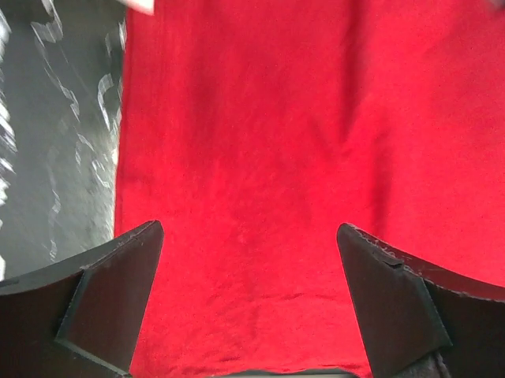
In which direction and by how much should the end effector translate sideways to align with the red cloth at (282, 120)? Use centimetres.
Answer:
Right 2.8 cm
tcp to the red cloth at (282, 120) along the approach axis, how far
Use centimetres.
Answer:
Roughly 15.4 cm
